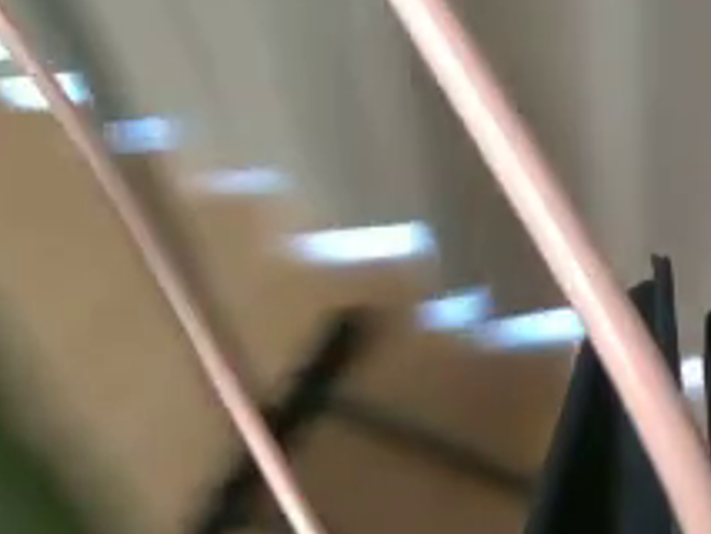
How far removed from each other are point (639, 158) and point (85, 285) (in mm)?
697

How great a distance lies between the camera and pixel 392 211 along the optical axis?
4.079 ft

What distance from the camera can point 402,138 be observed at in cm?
114.0

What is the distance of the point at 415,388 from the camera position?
1227 mm

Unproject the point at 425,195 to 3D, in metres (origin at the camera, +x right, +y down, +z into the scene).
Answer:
(0.079, -0.075, 1.189)

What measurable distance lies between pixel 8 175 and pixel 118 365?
31.3 cm

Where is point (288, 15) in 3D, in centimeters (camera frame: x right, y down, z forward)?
(-5.2, -22.5, 105.6)

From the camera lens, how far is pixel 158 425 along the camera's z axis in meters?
1.252

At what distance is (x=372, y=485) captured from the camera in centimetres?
117.6

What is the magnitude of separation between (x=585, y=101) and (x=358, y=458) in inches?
18.95

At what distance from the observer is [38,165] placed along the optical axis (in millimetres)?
1468

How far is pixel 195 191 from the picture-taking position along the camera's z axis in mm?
1390

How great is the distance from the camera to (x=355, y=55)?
1062mm

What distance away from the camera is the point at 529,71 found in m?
0.923

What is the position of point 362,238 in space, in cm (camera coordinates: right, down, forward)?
(1.5, -3.2, 133.3)
